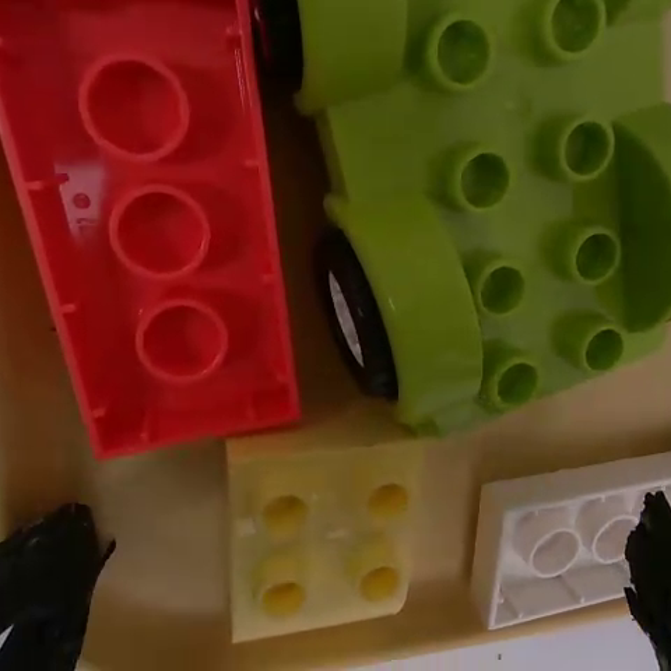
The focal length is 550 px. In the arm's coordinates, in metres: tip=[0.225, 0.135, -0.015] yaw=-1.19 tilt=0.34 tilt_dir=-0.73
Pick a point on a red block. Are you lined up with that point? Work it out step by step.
Red block: pixel (125, 98)
Spot straight below the gripper: (361, 538)
Offset right in the picture ≈ -0.030 m
Offset up in the picture ≈ 0.070 m
Picture right, in the arm's axes = (cos(yaw), sin(yaw)) = (cos(-1.19), sin(-1.19)) = (0.372, -0.928)
Picture up, in the arm's axes = (-sin(yaw), cos(yaw)) = (0.928, 0.372)
Move = offset right × picture right + offset up × picture up = -0.030 × (0.372, -0.928) + 0.070 × (0.928, 0.372) = (0.054, 0.054) m
Goal = tip + move = (0.225, 0.135) + (0.054, 0.054) = (0.279, 0.189) m
Length of the move = √(0.054² + 0.054²) = 0.076 m
Lined up (within 0.02 m)? 0.076 ≥ 0.02, so no
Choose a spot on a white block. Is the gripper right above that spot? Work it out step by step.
White block: pixel (552, 530)
Spot straight below the gripper: (361, 538)
Offset right in the picture ≈ 0.048 m
Offset up in the picture ≈ -0.016 m
Picture right, in the arm's axes = (cos(yaw), sin(yaw)) = (cos(-1.19), sin(-1.19)) = (0.372, -0.928)
Picture up, in the arm's axes = (-sin(yaw), cos(yaw)) = (0.928, 0.372)
Move = offset right × picture right + offset up × picture up = 0.048 × (0.372, -0.928) + (-0.016) × (0.928, 0.372) = (0.003, -0.050) m
Goal = tip + move = (0.225, 0.135) + (0.003, -0.050) = (0.228, 0.085) m
Length of the move = √(0.003² + (-0.050)²) = 0.050 m
Lined up (within 0.02 m)? 0.050 ≥ 0.02, so no
